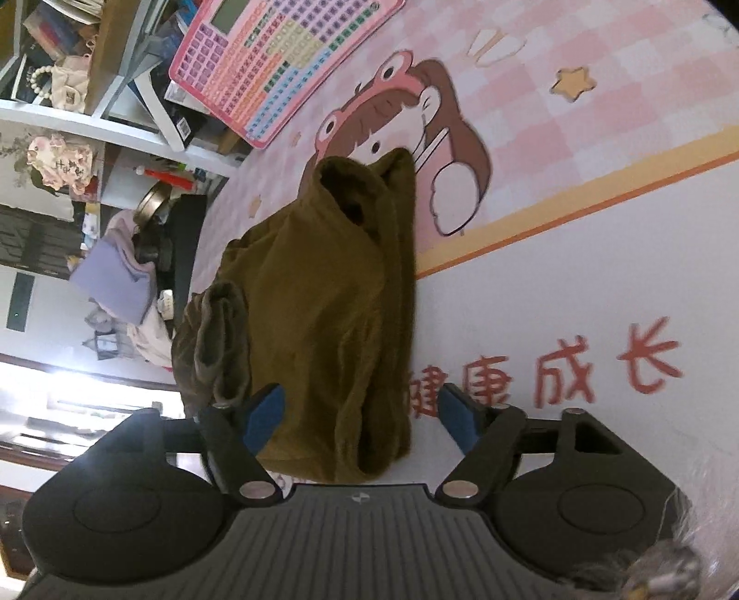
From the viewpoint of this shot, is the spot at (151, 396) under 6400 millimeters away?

yes

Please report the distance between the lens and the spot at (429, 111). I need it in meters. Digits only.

0.206

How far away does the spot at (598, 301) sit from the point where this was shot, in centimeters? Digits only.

11.1

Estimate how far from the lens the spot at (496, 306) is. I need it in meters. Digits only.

0.149

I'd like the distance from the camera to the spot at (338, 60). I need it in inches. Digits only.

13.0

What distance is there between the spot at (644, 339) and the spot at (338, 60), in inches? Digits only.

16.0

